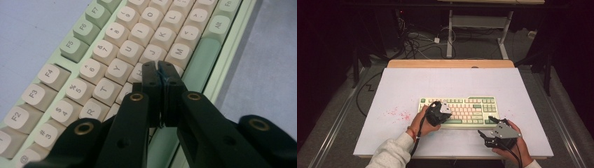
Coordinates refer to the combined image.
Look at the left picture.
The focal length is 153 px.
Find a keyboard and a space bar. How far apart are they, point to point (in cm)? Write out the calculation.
Keyboard: pixel (104, 66), depth: about 12.2 cm
Space bar: pixel (197, 66), depth: about 11.4 cm
Gap in the image plane: about 7.2 cm
Depth gap = 12.2 - 11.4 = 0.8 cm
Straight-line distance = sqrt(gap in the image plane^2 + depth gap^2) = sqrt(7.2^2 + 0.8^2) = 7.2 cm
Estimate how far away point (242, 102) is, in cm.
12.7
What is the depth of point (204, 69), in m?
0.112
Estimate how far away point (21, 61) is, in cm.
17.7
